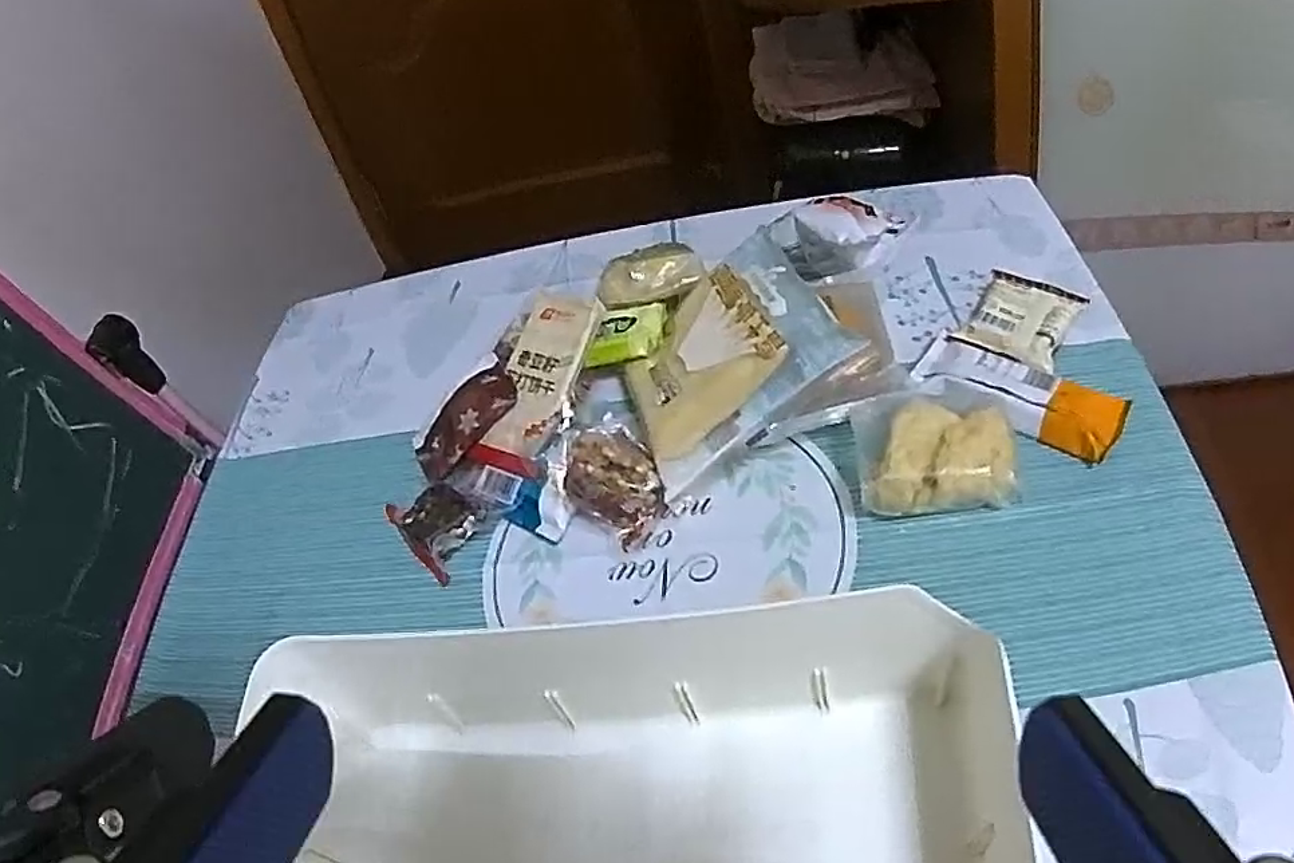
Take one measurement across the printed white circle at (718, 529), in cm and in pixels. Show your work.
Physical size ≈ 20.4 cm
Endpoints: (485, 561), (852, 511)
Apparent size = √((852 - 485)² + (561 - 511)²) = 370 px
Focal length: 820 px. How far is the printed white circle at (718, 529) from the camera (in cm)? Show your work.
Depth = focal length · physical size / apparent size = 820 · 20.4 / 370 = 45.2 cm
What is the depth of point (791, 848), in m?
0.32
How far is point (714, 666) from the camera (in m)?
0.33
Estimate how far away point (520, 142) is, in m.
1.62
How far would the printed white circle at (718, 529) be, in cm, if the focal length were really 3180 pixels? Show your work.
Depth = focal length · physical size / apparent size = 3180 · 20.4 / 370 = 175.3 cm
